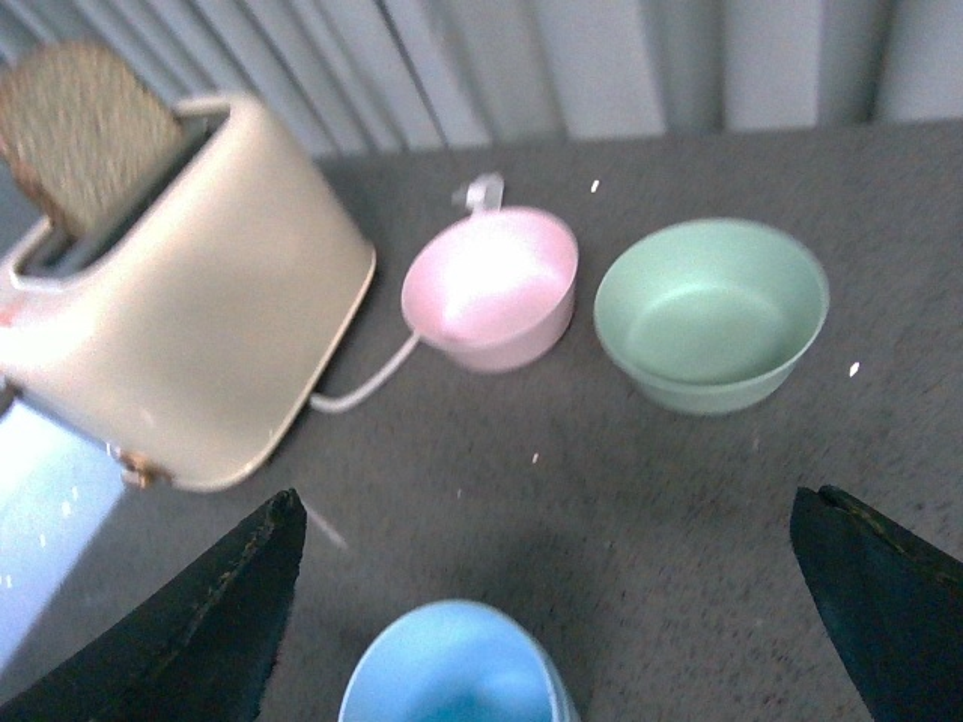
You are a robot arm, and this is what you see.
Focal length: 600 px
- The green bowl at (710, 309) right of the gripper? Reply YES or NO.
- YES
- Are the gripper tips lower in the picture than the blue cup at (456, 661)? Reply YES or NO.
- NO
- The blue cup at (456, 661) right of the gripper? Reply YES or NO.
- NO
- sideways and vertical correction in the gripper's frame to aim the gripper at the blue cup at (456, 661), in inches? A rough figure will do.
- left: 1 in and down: 6 in
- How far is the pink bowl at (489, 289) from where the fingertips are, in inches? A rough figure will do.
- 13 in
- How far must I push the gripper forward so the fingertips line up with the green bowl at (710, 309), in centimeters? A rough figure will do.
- 26 cm
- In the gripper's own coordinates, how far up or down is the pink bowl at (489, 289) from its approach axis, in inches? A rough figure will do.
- down: 4 in
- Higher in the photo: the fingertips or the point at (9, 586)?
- the fingertips
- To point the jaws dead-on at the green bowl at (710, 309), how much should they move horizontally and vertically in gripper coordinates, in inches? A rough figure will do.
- right: 5 in and down: 3 in
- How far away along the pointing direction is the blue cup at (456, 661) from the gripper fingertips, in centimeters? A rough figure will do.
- 8 cm
